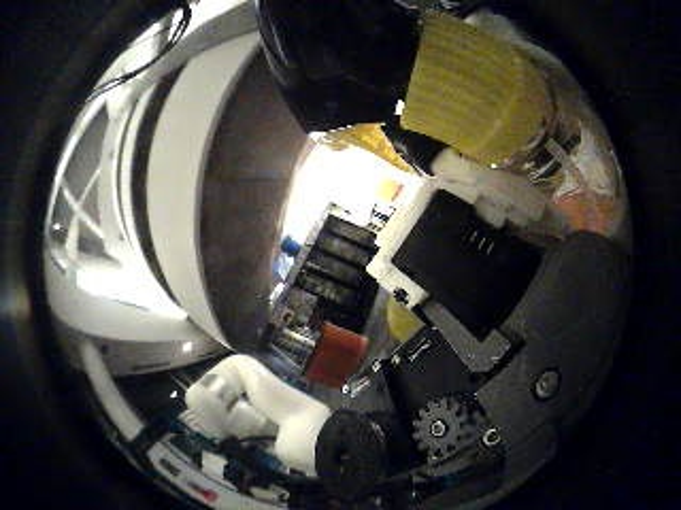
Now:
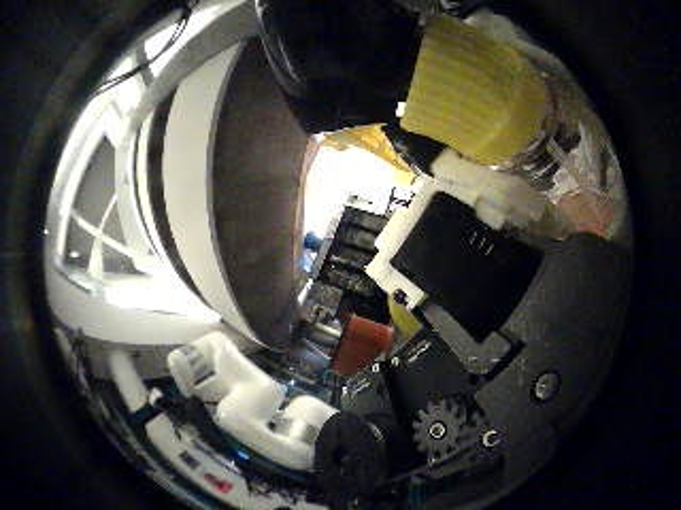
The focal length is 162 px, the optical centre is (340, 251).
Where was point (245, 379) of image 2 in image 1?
[299, 407]
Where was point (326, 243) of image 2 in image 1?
[306, 248]
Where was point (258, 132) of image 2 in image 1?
[258, 126]
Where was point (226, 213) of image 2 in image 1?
[211, 212]
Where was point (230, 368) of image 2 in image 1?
[278, 398]
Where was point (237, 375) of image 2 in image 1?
[288, 404]
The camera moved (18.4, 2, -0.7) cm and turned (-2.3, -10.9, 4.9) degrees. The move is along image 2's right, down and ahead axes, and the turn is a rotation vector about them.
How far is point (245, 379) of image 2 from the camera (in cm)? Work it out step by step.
Same point in image 1: (299, 407)
Lens distortion: too large to triangulate
Estimated depth ≈ 24.2 cm
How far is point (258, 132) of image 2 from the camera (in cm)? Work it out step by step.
Same point in image 1: (258, 126)
Lens distortion: too large to triangulate
Estimated depth ≈ 131.7 cm
